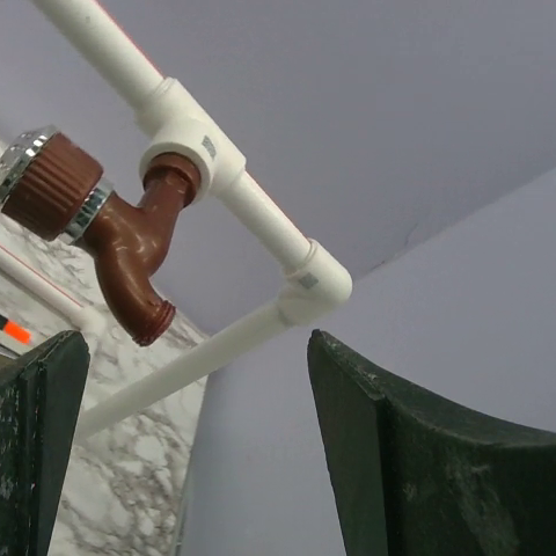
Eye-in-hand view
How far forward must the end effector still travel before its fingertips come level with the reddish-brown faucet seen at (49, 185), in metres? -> around 0.044m
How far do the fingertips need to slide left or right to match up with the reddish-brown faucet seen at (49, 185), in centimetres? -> 5.0cm to the left
